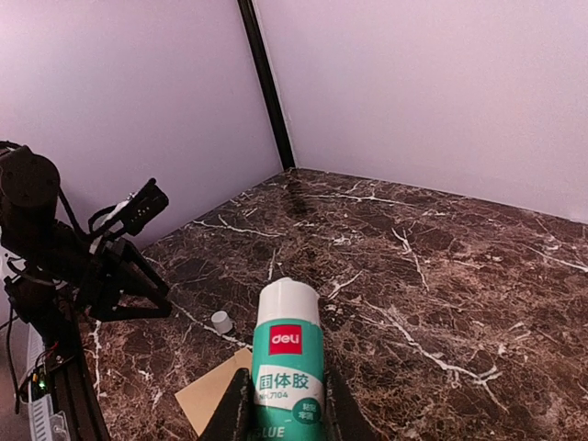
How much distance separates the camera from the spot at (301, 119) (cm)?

87.4

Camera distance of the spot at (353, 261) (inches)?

18.9

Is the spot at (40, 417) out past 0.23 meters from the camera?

Yes

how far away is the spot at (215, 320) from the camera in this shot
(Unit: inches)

15.9

